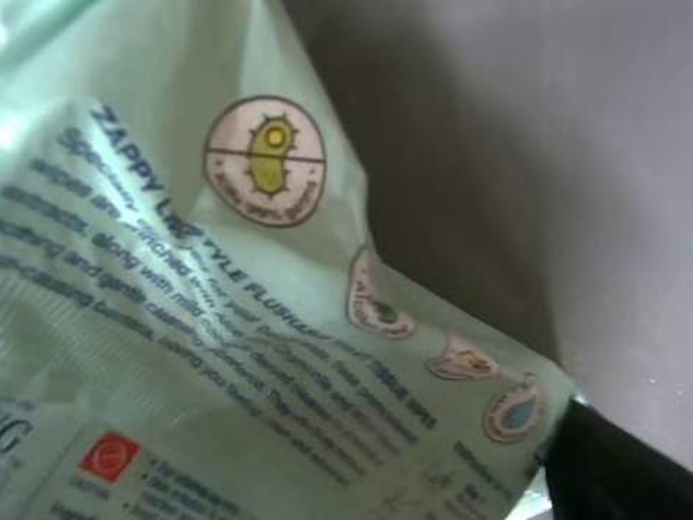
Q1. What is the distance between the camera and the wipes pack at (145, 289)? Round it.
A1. 8 cm

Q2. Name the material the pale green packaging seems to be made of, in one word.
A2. Plastic

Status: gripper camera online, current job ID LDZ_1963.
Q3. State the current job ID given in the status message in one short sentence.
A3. The current job ID is LDZ_1963.

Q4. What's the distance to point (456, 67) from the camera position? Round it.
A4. 8 cm

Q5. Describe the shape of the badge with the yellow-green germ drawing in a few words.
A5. Round, like a circle

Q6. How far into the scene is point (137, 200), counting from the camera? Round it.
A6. 7 cm

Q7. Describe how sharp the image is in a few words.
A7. Somewhat blurry and soft

